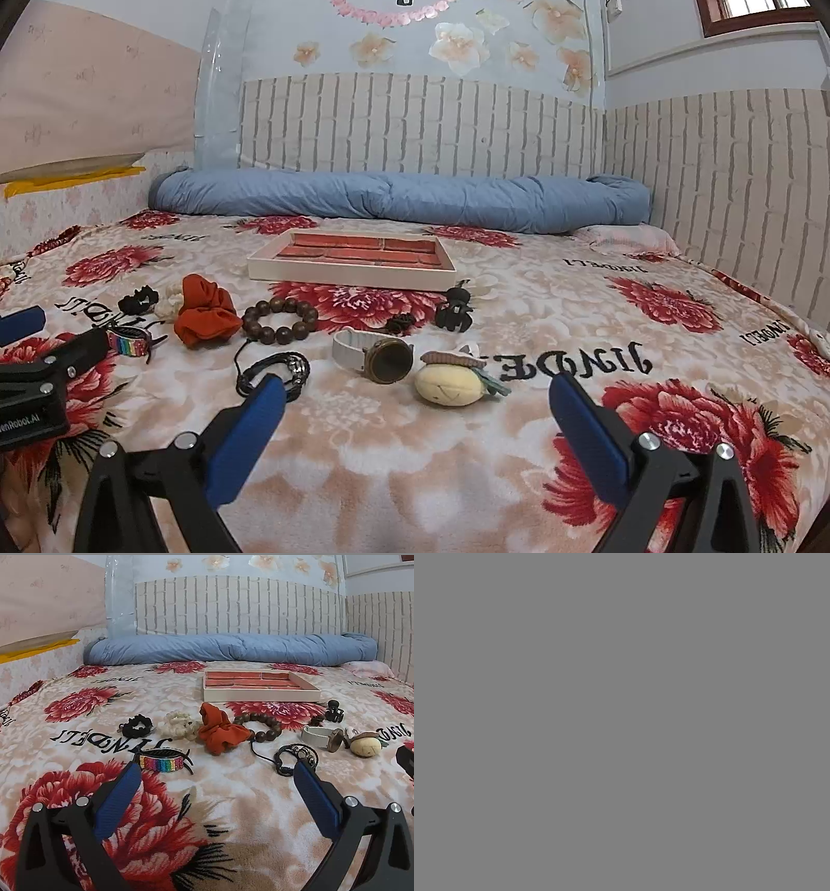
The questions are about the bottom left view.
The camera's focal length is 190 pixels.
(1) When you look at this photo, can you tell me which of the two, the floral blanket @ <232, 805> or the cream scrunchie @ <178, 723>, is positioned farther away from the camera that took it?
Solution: the cream scrunchie
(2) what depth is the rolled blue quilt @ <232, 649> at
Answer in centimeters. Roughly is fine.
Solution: 95cm
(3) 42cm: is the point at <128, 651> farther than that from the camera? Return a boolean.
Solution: true
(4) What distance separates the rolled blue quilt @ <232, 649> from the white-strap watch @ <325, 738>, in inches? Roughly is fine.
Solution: 32in
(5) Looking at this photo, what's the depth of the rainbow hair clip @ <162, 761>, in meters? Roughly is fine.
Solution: 0.23m
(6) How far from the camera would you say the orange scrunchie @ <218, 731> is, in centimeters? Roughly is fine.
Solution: 26cm
